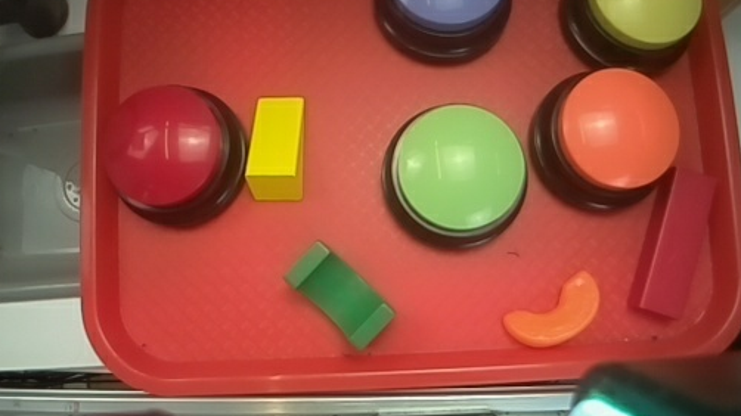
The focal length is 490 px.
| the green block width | 29 millimetres |
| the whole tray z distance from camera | 303 millimetres |
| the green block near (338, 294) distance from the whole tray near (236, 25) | 185 millimetres |
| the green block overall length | 61 millimetres |
